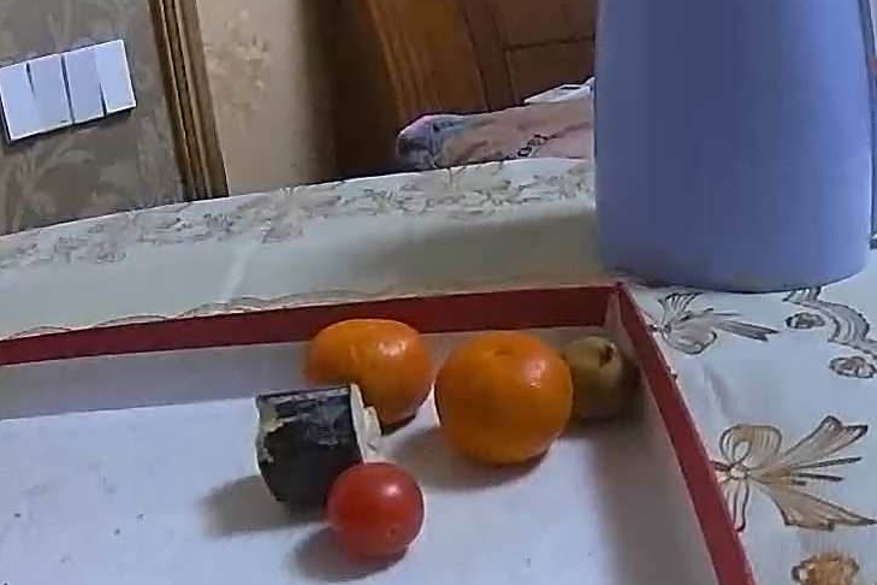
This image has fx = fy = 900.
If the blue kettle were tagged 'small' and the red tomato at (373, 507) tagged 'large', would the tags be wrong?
yes
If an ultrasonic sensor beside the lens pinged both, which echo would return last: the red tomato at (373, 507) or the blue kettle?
the blue kettle
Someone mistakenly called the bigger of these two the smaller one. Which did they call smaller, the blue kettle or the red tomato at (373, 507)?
the blue kettle
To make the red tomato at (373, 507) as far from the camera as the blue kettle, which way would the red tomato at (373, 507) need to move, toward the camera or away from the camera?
away from the camera
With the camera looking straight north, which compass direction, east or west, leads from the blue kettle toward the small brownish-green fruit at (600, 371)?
west
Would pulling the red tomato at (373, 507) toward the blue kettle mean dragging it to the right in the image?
yes
